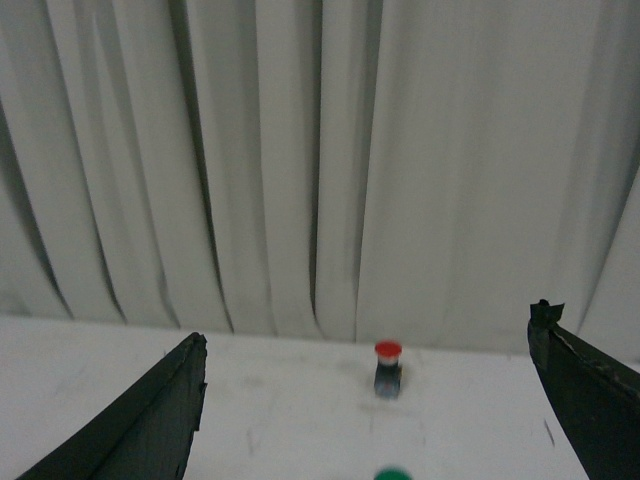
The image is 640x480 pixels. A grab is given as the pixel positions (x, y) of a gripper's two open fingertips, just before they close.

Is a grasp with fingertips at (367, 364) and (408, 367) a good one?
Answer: Yes

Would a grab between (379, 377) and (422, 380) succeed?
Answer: No

